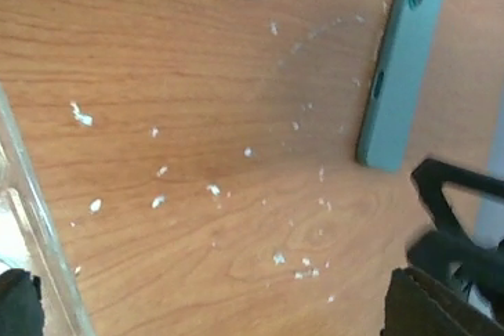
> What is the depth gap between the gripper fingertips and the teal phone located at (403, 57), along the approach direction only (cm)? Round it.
26
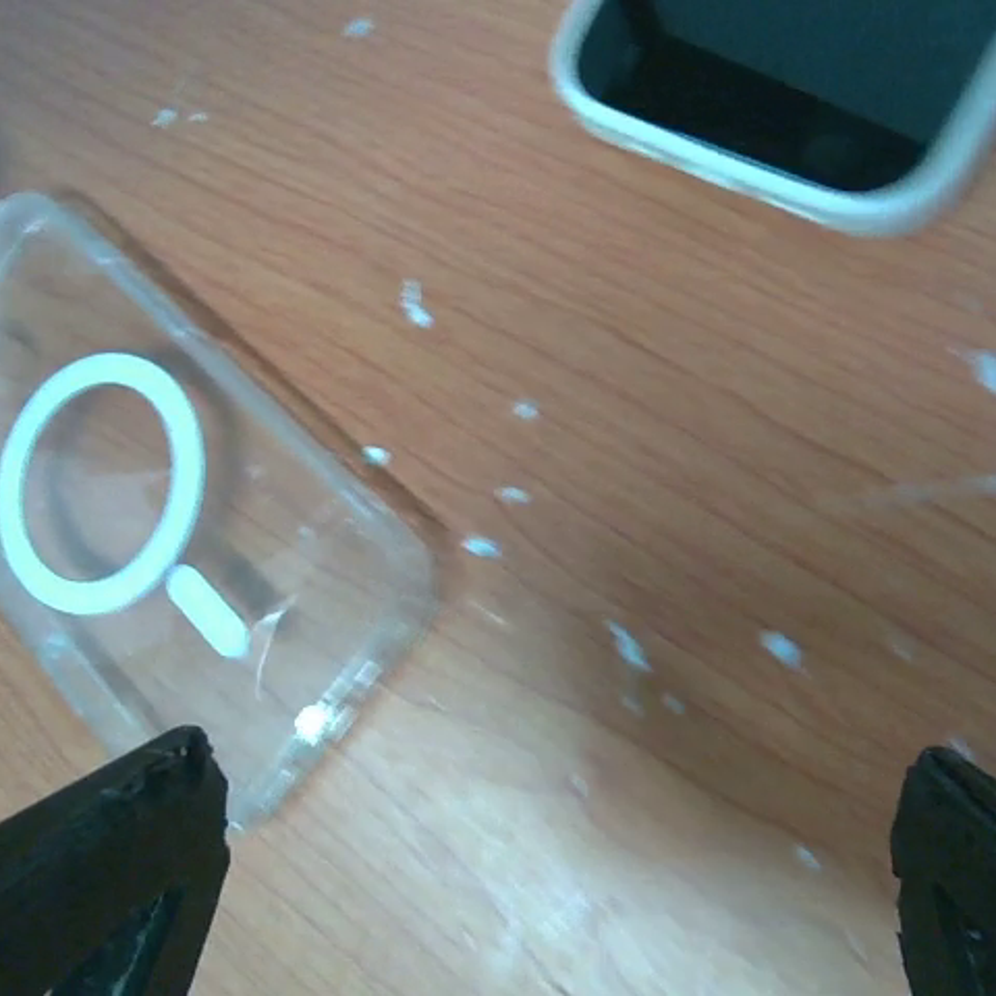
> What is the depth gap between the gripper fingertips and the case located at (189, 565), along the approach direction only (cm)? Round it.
8
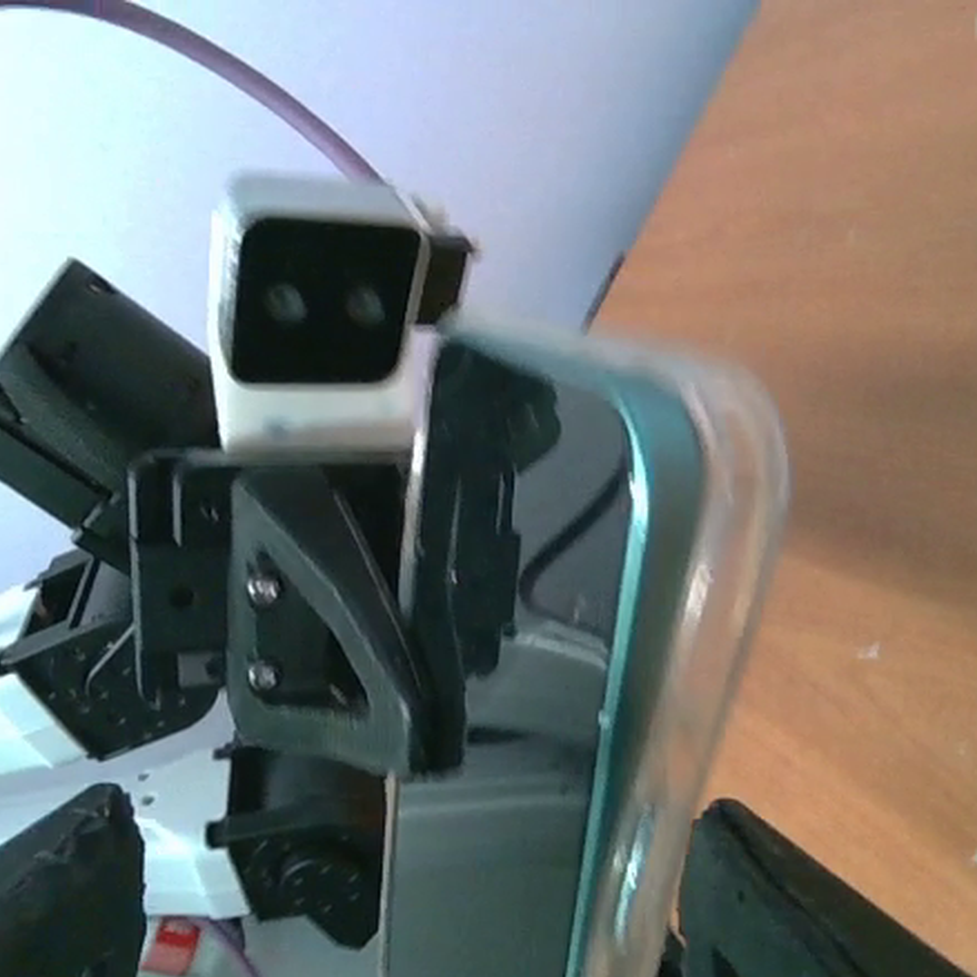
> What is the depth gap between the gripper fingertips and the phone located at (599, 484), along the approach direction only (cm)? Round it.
2
